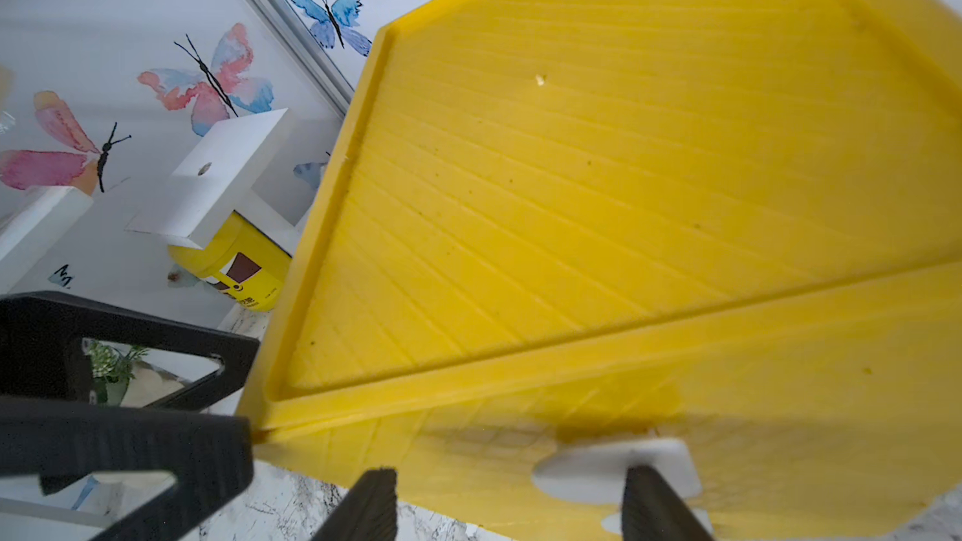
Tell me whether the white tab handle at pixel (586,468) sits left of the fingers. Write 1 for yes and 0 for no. 0
